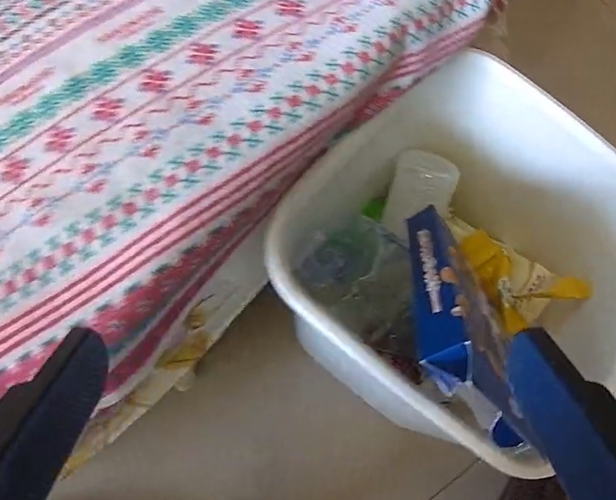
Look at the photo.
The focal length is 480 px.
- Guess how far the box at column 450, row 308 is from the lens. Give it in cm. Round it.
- 23cm
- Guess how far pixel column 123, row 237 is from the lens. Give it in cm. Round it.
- 19cm
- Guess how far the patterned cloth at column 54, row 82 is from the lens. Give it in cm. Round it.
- 22cm
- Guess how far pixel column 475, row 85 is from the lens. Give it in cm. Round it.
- 32cm
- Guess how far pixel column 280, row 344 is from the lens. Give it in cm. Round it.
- 49cm
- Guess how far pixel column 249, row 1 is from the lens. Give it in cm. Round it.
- 24cm
